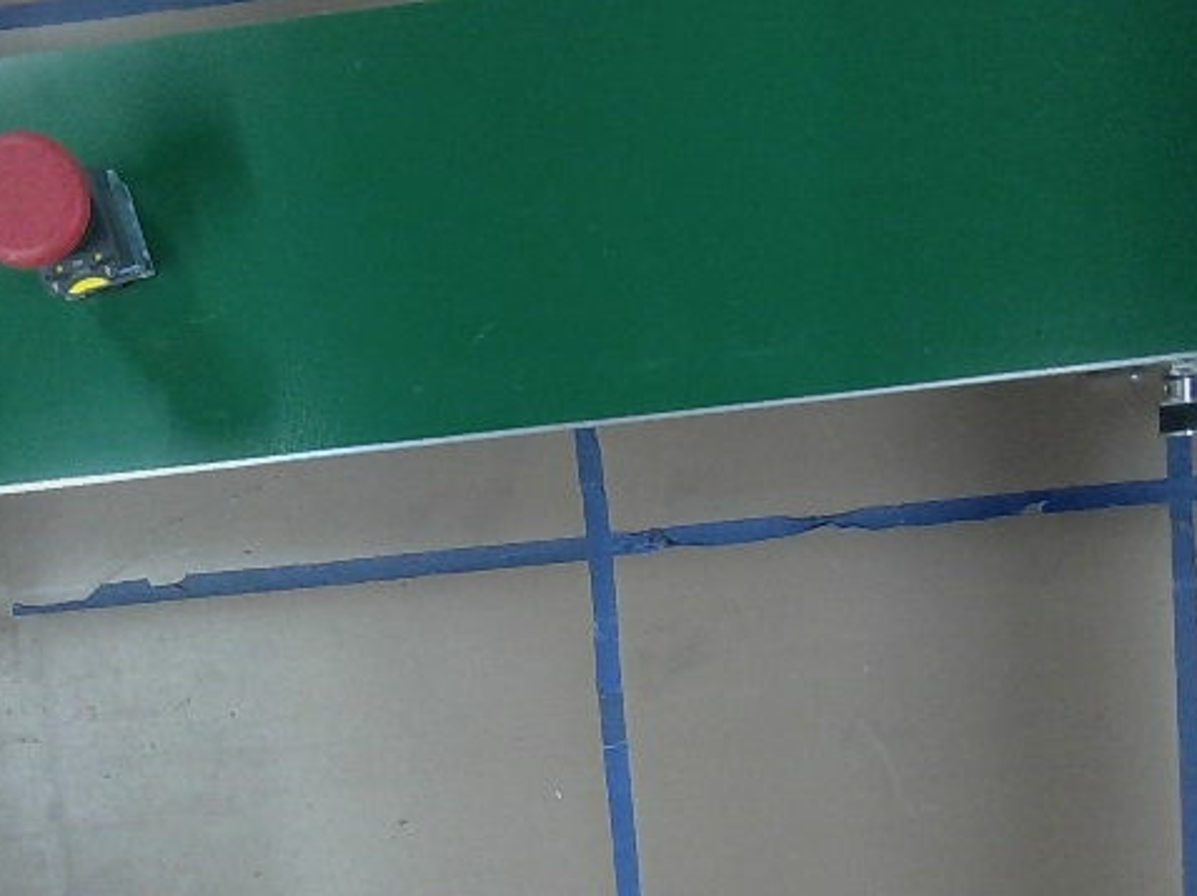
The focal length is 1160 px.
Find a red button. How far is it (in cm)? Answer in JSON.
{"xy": [21, 186], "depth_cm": 36.0}
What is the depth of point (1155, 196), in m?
0.394
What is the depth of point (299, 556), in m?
0.490
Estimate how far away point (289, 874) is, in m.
0.505
